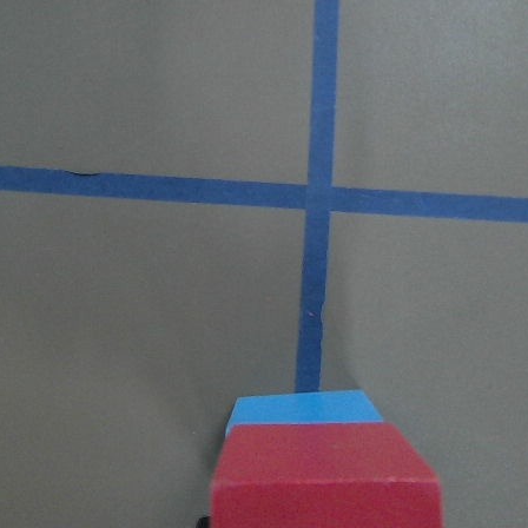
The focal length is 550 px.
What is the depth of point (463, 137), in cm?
22.1
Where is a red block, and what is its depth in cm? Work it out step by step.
Pixel: (285, 475)
Edges: (215, 474), (434, 474)
Size in pixels = 434 - 215 = 219 px
True size ≈ 5.1 cm
Distance from the camera = focal length * true size / size in pixels = 550 * 5.1 / 219 = 12.8 cm
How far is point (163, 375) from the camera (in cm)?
21.9
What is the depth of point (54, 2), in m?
0.22
